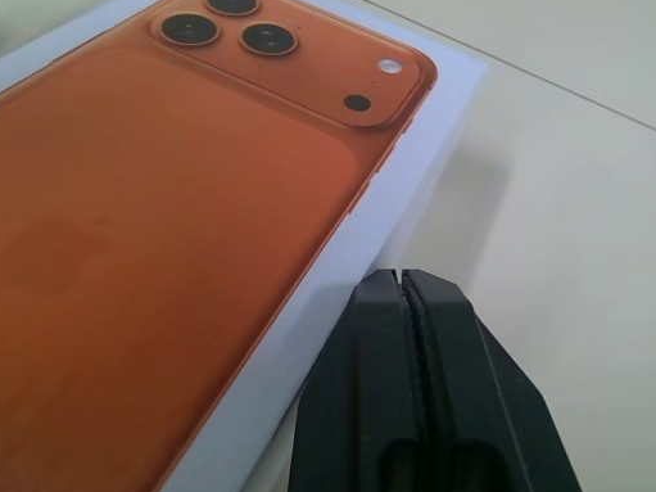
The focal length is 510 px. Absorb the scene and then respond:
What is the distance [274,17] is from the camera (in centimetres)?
14.0

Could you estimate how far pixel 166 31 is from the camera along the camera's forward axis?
0.13m

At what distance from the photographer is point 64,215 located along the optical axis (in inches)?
3.65

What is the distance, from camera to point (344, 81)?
0.13m

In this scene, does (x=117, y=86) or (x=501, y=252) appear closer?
(x=117, y=86)

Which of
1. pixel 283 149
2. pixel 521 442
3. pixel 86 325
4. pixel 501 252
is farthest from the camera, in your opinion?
pixel 501 252

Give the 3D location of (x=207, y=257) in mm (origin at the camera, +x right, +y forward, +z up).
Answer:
(-21, 91, -2)

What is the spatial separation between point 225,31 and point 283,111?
34mm

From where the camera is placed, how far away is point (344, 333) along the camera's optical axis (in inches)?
3.01

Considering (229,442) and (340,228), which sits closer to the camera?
(229,442)

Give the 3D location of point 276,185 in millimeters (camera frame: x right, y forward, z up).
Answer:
(-10, 102, 12)

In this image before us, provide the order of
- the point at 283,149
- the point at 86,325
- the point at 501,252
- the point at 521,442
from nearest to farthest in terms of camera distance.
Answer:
the point at 521,442, the point at 86,325, the point at 283,149, the point at 501,252

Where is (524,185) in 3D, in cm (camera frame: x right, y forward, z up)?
(7.3, 18.3, 2.2)

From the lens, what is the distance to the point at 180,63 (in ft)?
0.40

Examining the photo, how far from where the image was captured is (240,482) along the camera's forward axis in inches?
2.69

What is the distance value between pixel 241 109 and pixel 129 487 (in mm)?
79

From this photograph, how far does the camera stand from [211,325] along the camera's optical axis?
83 mm

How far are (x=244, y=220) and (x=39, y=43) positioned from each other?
0.07 m

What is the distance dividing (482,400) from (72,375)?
5.9 cm

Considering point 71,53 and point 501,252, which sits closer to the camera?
point 71,53

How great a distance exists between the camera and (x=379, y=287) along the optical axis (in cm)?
8.7
